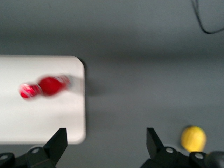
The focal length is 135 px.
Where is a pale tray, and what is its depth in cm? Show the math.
Position in the image: (42, 119)
Opposite edges: (43, 55), (43, 143)
Span in pixels = 143 - 55 = 88 px
Physical span ≈ 27.4 cm
Depth = focal length * physical span / span in pixels = 135 * 27.4 / 88 = 42.0 cm
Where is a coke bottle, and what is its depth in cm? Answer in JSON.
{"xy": [46, 86], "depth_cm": 28.0}
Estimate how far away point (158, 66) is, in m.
0.41
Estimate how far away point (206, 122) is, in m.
0.44
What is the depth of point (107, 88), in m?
0.41
